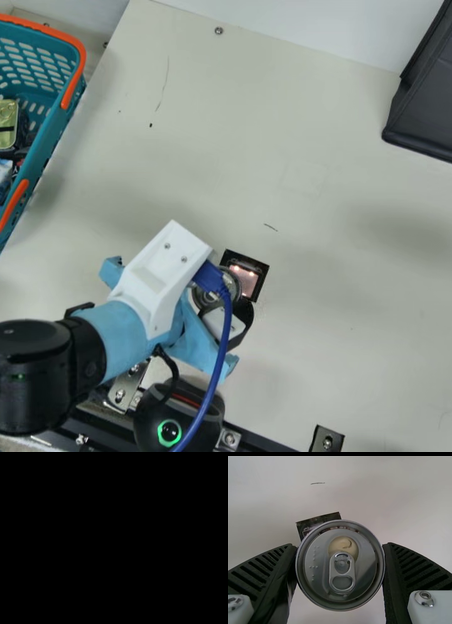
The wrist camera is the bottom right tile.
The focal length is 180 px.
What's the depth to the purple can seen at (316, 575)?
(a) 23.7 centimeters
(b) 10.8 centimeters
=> (b) 10.8 centimeters
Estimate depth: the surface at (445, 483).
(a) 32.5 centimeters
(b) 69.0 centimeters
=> (a) 32.5 centimeters
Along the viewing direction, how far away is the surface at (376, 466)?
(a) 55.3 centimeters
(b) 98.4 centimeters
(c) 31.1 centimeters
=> (c) 31.1 centimeters
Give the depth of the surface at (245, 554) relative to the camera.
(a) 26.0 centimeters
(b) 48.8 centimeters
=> (a) 26.0 centimeters
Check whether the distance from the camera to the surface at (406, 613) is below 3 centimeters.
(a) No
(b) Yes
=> (a) No
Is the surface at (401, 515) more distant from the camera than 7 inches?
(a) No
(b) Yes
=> (b) Yes
